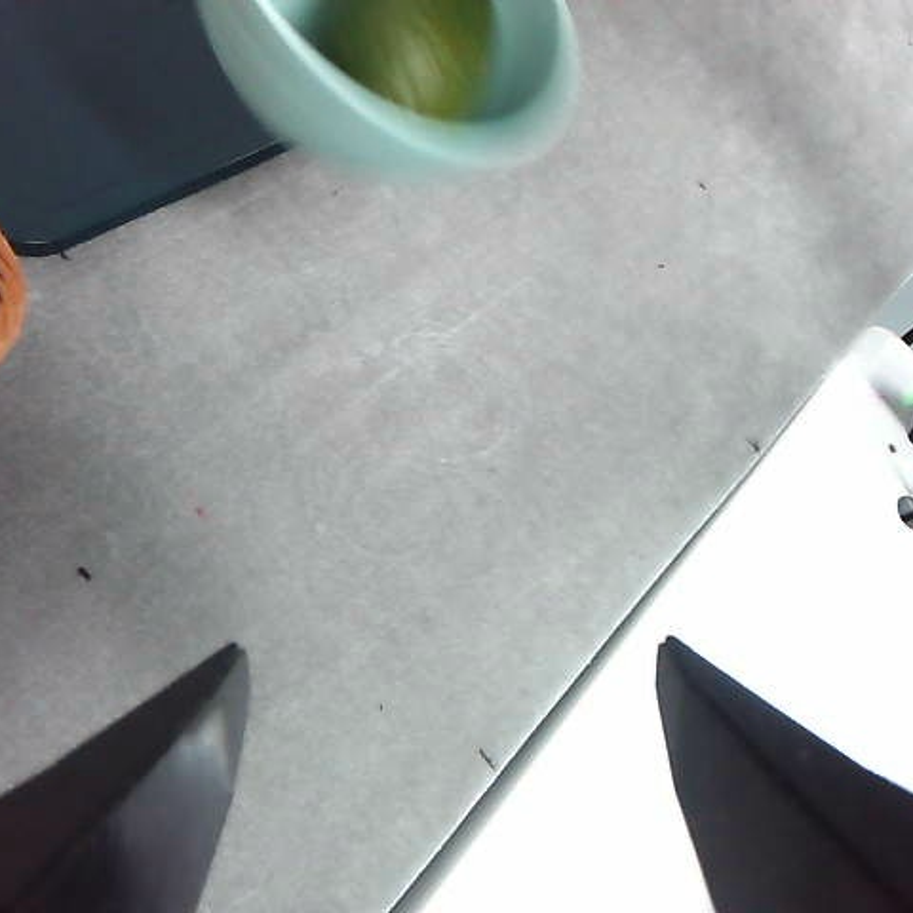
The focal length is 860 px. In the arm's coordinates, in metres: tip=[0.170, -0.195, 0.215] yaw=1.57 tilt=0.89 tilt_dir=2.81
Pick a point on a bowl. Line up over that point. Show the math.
Bowl: at (402, 134)
Spot straight below the gripper: (240, 796)
Gap right in the image ≈ 0.003 m
Gap up in the image ≈ 0.153 m
Image right, in the arm's axes = (cos(yaw), sin(yaw)) = (cos(1.57), sin(1.57)) = (0.001, 1.000)
Image up, in the arm's axes = (-sin(yaw), cos(yaw)) = (-1.000, 0.001)
Move = gap right × image right + gap up × image up = 0.003 × (0.001, 1.000) + 0.153 × (-1.000, 0.001) = (-0.153, 0.003) m
New position = tip + move = (0.170, -0.195) + (-0.153, 0.003) = (0.017, -0.192) m
Length of the move = √((-0.153)² + 0.003²) = 0.153 m
Lined up before moving (within 0.02 m)? 0.153 ≥ 0.02, so no
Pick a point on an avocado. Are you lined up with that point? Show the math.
Avocado: at (413, 50)
Spot straight below the gripper: (240, 796)
Gap right in the image ≈ 0.010 m
Gap up in the image ≈ 0.205 m
Image right, in the arm's axes = (cos(yaw), sin(yaw)) = (cos(1.57), sin(1.57)) = (0.001, 1.000)
Image up, in the arm's axes = (-sin(yaw), cos(yaw)) = (-1.000, 0.001)
Move = gap right × image right + gap up × image up = 0.010 × (0.001, 1.000) + 0.205 × (-1.000, 0.001) = (-0.205, 0.010) m
New position = tip + move = (0.170, -0.195) + (-0.205, 0.010) = (-0.035, -0.185) m
Length of the move = √((-0.205)² + 0.010²) = 0.205 m
Lined up (within 0.02 m)? 0.205 ≥ 0.02, so no
